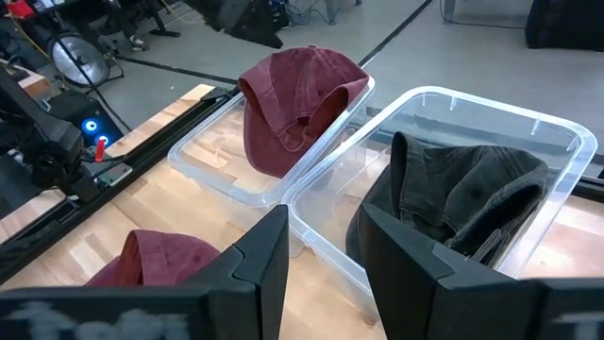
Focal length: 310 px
The spot at (298, 21) lies at roughly 356.9 centimeters from the camera.
In the depth comparison of the spot at (553, 35) and the spot at (81, 147), the closer one is the spot at (81, 147).
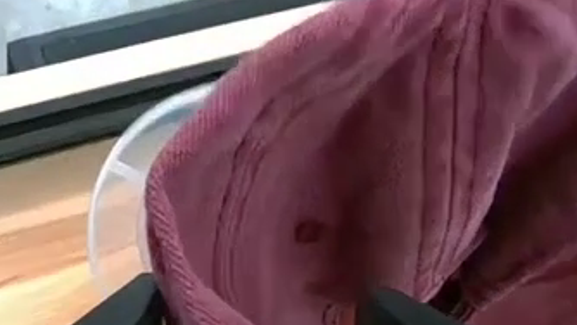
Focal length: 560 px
The spot at (2, 149) lies at roughly 23.6 centimeters from the camera.
In the depth comparison of the spot at (520, 152) and the spot at (382, 230), the closer one is the spot at (382, 230).
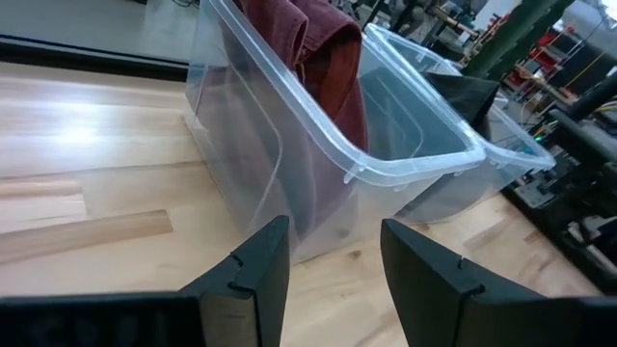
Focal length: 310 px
The spot at (493, 137) lies at roughly 43.8 centimeters from the camera.
In the depth comparison of the spot at (247, 216) and the spot at (354, 116), the closer one is the spot at (247, 216).
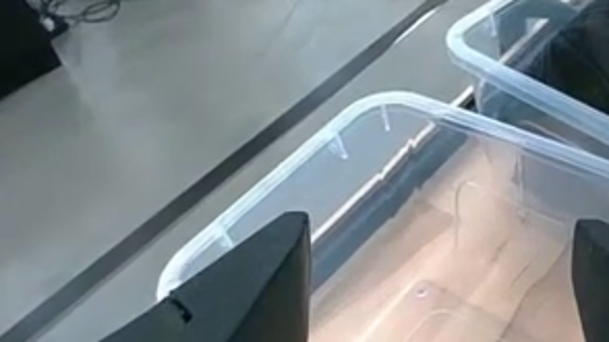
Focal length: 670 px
The spot at (415, 210) lies at roughly 52.6 centimeters from the camera.
In the depth comparison of the spot at (52, 195) and the spot at (293, 7), the closer one is the spot at (52, 195).
